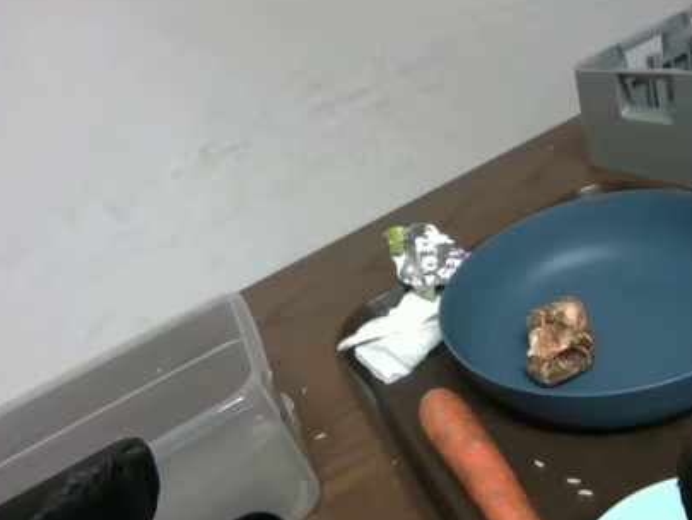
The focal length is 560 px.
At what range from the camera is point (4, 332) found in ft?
1.89

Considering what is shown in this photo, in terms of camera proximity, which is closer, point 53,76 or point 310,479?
point 310,479

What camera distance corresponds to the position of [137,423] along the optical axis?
0.39 m

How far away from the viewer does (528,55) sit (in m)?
0.65

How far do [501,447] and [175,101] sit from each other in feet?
1.45

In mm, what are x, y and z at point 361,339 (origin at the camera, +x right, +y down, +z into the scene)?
(12, 59, 412)

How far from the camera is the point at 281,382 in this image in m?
0.45

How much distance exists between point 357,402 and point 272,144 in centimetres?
31.5

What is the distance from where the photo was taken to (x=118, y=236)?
581 millimetres

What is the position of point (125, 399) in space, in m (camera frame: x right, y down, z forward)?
(-0.141, 0.091, 0.379)

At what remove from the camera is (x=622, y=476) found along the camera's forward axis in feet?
0.82

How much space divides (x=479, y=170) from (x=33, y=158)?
457mm

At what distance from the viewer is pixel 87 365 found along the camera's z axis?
38.0 centimetres

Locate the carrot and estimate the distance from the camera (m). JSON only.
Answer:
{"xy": [486, 474], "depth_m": 0.262}

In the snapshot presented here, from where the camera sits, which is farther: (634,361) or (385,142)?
(385,142)

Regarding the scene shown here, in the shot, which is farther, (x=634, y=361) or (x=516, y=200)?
(x=516, y=200)

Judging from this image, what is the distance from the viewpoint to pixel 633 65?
570 mm

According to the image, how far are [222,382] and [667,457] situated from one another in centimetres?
27.4
